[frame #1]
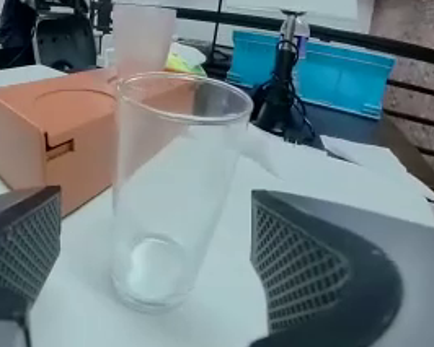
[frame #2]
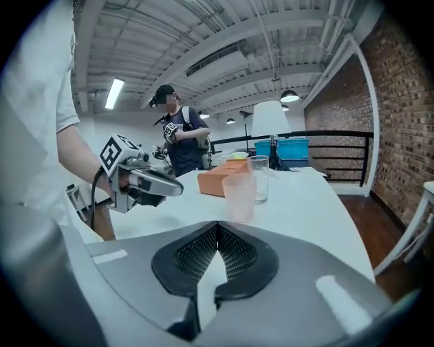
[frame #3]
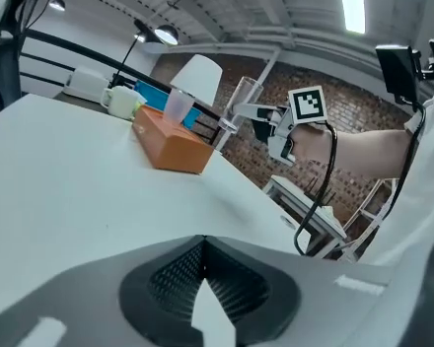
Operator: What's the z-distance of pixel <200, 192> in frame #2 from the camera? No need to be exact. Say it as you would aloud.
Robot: sixteen inches
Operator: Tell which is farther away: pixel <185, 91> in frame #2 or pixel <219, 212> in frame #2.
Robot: pixel <185, 91> in frame #2
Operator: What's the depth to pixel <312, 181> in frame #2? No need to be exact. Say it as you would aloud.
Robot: thirteen inches
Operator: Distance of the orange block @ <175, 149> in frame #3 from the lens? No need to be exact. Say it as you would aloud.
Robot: twelve inches
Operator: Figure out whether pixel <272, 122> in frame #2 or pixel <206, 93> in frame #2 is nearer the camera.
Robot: pixel <272, 122> in frame #2
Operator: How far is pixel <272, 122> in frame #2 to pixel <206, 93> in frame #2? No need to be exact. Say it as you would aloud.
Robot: one hundred sixty-three inches
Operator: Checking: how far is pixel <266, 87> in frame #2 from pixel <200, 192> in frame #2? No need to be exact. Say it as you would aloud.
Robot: two hundred inches
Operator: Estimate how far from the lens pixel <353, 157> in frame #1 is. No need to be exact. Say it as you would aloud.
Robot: fifteen inches
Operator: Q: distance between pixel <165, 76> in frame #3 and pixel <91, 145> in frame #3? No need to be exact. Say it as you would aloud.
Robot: two hundred twenty inches
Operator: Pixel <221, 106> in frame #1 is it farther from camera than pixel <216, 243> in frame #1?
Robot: no
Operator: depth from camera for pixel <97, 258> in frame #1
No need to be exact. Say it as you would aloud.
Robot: seven inches
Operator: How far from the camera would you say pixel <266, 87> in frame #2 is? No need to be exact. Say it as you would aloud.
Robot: one hundred twenty-nine inches
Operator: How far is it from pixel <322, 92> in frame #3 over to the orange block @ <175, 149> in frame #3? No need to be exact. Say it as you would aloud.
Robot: twelve inches
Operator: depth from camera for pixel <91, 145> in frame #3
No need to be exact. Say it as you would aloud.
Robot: nine inches
